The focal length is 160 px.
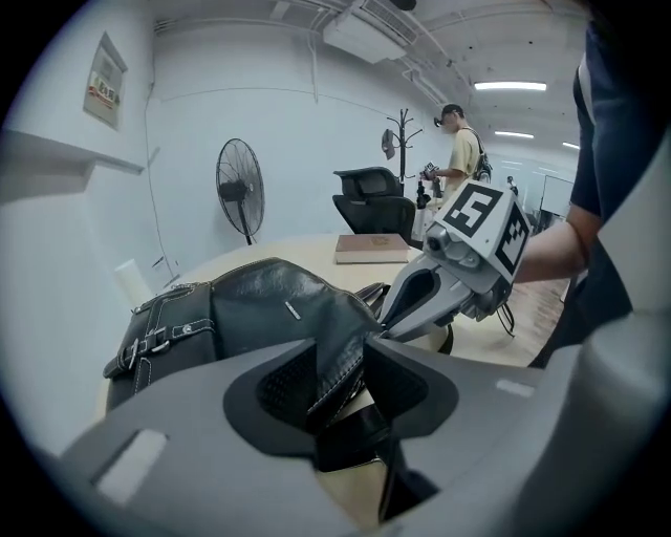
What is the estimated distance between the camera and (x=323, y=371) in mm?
110

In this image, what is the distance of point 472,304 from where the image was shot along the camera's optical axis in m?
0.153

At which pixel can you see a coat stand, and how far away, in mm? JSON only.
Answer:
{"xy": [404, 137], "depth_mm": 1253}

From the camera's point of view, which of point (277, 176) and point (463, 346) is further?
point (277, 176)

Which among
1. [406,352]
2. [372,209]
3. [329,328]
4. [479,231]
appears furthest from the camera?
[372,209]

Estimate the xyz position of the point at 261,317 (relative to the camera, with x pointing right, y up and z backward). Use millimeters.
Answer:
(-91, -63, -174)

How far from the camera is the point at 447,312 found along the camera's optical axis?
5.20 inches

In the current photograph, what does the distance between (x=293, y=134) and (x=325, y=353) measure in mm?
1899

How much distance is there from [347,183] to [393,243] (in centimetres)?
42.6

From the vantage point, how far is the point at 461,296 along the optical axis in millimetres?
126

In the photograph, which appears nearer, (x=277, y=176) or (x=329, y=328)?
(x=329, y=328)

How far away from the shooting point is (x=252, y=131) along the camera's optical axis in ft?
3.593

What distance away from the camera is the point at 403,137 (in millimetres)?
1251

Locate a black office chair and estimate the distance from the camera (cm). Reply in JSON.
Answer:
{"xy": [373, 199], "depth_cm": 70.7}

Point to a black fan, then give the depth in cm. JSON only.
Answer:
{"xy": [241, 193], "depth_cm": 108.8}

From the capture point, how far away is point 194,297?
0.511ft

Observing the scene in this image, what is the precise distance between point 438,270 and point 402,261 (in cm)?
31.0

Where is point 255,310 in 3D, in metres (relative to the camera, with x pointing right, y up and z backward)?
(-0.103, -0.058, -0.181)

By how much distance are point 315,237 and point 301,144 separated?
1.362 metres

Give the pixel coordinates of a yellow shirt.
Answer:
[459, 158]

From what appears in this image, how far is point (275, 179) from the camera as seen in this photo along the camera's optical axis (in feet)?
4.569
